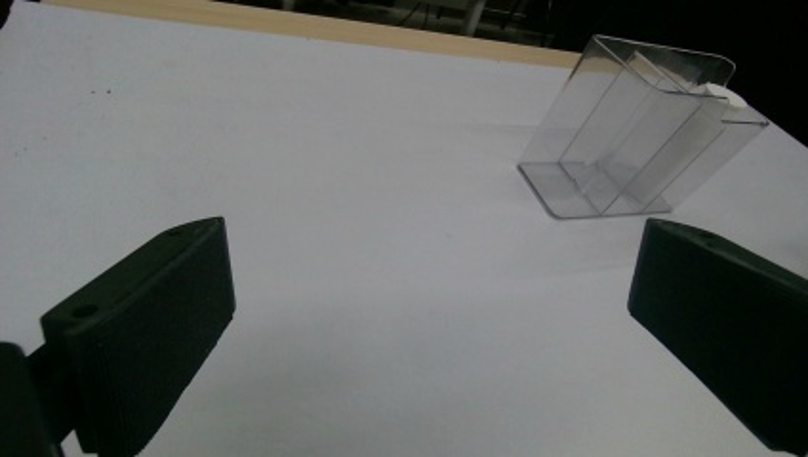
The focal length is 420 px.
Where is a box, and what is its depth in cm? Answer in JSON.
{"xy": [637, 134], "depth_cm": 23.6}
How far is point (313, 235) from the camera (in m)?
0.222
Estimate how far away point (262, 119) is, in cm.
27.6
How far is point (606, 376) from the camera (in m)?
0.212
